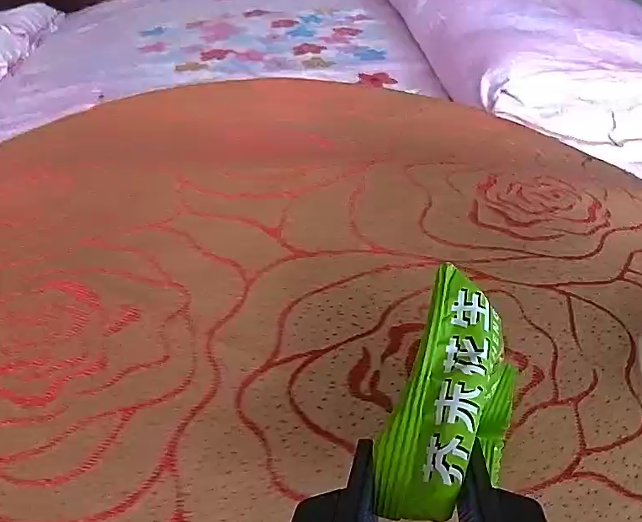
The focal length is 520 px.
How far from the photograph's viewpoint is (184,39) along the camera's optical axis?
818mm

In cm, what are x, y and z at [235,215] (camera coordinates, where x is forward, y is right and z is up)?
(21.5, -3.6, 1.9)

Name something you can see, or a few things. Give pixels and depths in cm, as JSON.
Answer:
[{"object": "green snack wrapper", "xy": [452, 394], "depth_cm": 10.0}, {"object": "orange rose-patterned cloth", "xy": [77, 359], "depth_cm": 15.8}]

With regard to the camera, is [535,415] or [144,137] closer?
[535,415]

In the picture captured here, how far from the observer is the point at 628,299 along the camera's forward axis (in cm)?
19.1

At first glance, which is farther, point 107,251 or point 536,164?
point 536,164

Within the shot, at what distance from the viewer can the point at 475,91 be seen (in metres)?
0.551

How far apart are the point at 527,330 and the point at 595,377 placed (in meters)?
0.030

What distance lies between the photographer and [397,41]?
0.795 metres

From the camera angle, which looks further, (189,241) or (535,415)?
(189,241)

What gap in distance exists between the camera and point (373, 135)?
296 millimetres

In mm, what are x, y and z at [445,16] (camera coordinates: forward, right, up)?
(666, 160, 352)

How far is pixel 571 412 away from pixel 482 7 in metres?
0.649

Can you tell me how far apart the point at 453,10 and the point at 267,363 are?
2.175 ft

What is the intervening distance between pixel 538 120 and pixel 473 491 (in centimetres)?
52.4

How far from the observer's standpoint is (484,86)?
1.759 feet

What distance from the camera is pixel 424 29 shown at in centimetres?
70.8

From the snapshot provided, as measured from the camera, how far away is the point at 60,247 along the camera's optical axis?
7.82 inches
